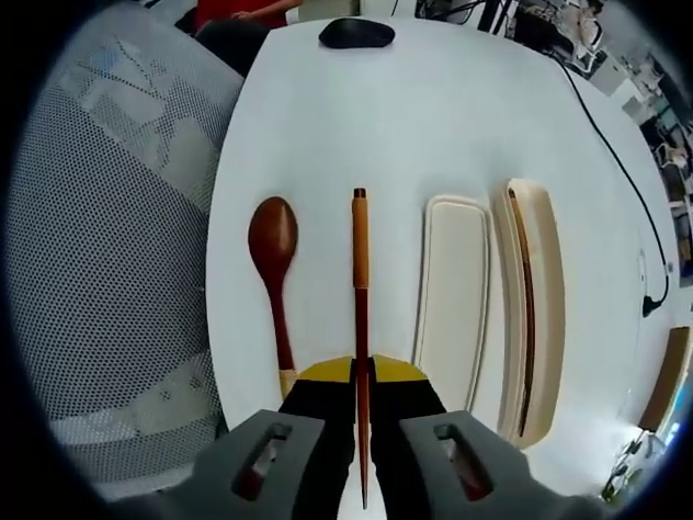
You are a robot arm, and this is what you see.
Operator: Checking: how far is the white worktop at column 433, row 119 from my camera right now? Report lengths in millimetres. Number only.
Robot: 180
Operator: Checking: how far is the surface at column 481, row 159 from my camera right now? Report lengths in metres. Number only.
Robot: 0.170
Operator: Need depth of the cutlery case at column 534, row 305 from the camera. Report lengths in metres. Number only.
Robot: 0.142
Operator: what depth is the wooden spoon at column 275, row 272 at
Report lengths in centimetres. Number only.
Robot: 15.9
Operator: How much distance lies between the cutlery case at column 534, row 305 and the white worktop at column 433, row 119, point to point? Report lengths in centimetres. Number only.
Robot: 19.2
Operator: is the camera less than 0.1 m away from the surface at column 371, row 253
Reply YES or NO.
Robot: NO.
